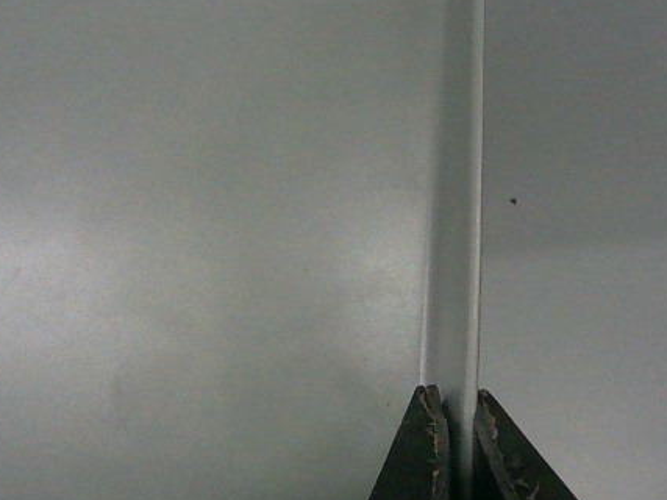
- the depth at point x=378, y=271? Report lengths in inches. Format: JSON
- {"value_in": 4.5}
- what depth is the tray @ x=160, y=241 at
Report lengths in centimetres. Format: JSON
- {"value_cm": 12.6}
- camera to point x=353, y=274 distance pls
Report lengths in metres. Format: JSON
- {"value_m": 0.115}
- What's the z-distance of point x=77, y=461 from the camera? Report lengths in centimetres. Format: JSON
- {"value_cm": 11.5}
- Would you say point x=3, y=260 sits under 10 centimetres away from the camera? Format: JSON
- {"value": false}
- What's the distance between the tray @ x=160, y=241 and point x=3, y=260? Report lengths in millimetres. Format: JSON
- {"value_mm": 33}
